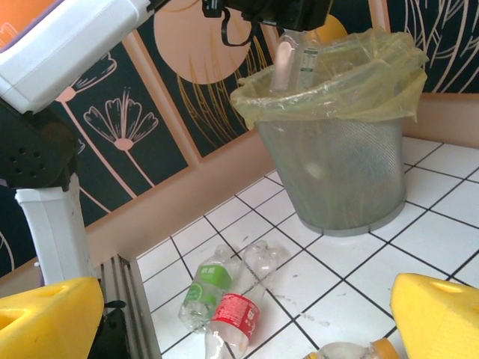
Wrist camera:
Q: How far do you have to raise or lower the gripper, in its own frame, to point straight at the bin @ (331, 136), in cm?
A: 5.5 cm down.
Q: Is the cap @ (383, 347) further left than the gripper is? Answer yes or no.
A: No
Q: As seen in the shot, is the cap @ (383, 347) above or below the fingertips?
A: Below.
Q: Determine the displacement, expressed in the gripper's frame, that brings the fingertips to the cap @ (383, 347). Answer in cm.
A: 15.4 cm right, 22.9 cm down and 13.7 cm forward.
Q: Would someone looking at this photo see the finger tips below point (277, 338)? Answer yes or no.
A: No.
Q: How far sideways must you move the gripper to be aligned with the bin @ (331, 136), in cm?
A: 12.7 cm right.
